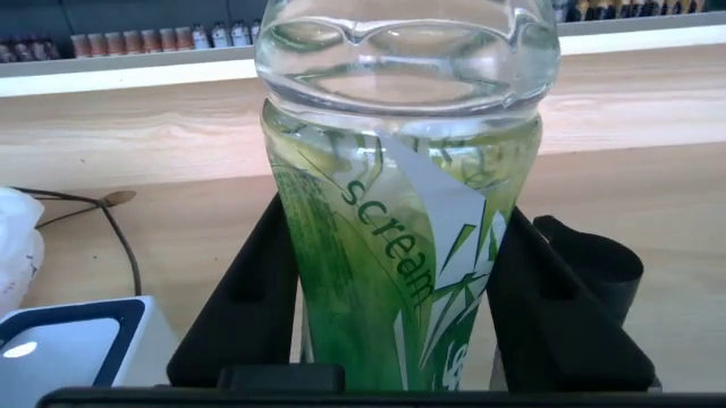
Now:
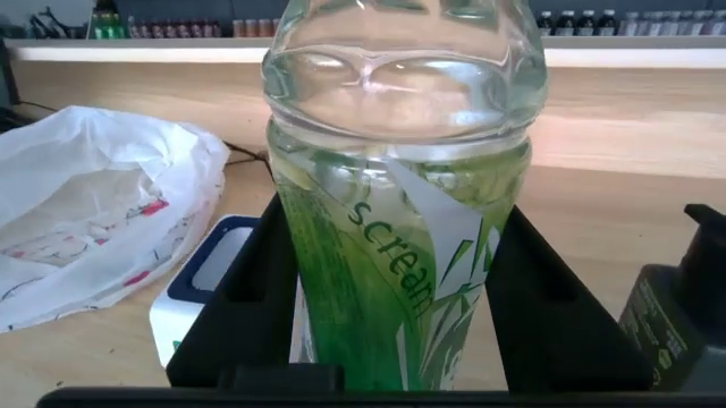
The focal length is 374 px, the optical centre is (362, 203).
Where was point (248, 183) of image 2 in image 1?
[84, 241]
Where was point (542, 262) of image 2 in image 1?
on the gripper
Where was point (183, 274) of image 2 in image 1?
out of view
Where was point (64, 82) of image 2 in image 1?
out of view
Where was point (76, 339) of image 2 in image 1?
out of view
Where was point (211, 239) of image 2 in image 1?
out of view
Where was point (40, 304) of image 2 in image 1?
out of view
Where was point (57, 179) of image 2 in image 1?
out of view
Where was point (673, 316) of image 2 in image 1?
hidden
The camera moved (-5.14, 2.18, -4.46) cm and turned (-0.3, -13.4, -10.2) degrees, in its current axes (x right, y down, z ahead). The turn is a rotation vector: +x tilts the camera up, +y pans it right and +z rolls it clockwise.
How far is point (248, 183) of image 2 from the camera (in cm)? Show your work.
Match in image 1: (84, 241)
Lens distortion: small
Corrected for the turn = (84, 241) rotated by (0.3, 13.4, 10.2) degrees = (199, 198)
Parallax in x = 199 − 248 = -49 px
Pixels from centre = 199 − 362 = -163 px
Depth = (focal length × move right − pixels from centre × move ahead) / parallax = (374 × (-5.14) − (-163) × (-4.46)) / (-49) = (-1922.36 − 726.98) / (-49) = -2649.34 / (-49) = 54.1 cm
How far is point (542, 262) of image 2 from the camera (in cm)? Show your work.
Match in image 1: it moves with the camera, so can't triangulate
Depth ≈ 9.0 cm
